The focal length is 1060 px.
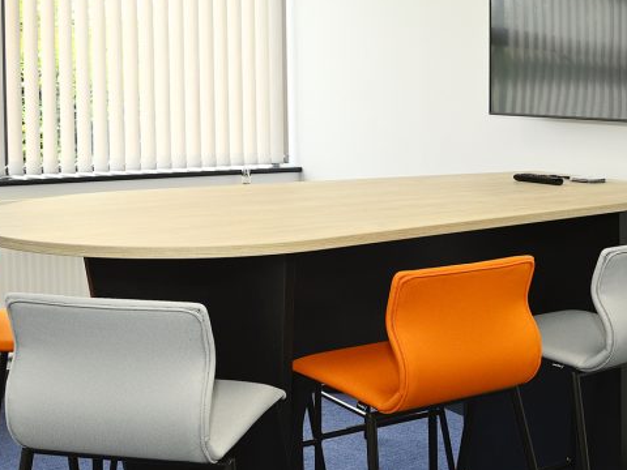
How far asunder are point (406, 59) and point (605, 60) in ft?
4.73

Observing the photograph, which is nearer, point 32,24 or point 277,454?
point 277,454

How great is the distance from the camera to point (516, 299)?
7.80ft

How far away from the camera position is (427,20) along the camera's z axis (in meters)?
4.70

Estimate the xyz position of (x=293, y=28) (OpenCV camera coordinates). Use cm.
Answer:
(-10, -111, 578)

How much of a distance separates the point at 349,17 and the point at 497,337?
126 inches

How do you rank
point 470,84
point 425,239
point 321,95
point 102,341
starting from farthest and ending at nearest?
point 321,95, point 470,84, point 425,239, point 102,341

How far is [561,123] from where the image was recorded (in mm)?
3925

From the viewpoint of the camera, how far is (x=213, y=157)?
221 inches

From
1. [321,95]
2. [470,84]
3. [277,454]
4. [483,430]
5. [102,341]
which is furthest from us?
[321,95]

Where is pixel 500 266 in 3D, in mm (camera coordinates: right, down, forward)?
(413, 70, 2304)

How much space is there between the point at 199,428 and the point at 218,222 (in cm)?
65

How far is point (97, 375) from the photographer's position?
2064 mm

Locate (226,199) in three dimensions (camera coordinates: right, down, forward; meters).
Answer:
(-0.24, -0.10, 3.01)

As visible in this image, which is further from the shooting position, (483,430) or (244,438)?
(483,430)

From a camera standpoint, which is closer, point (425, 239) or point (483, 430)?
point (425, 239)

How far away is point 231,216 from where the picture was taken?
2.65m

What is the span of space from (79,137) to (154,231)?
3042mm

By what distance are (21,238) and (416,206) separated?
1032 mm

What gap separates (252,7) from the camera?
5.64 metres

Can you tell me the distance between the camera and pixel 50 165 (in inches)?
205

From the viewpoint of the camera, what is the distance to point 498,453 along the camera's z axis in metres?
3.62

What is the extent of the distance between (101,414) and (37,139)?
131 inches
